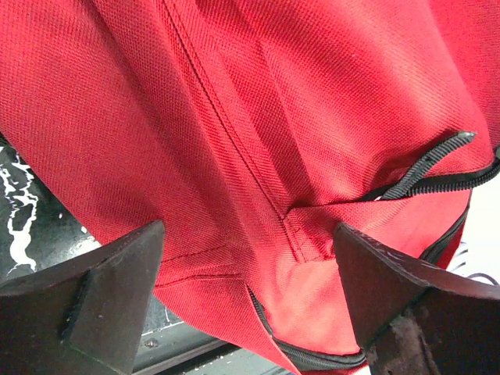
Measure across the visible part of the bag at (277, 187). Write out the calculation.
True size ≈ 19.7 cm
Opposite edges: (48, 187), (470, 187)
Apparent size = 470 − 48 = 422 px
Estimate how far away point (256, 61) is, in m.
0.118
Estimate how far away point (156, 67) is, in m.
0.111
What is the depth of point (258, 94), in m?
0.124
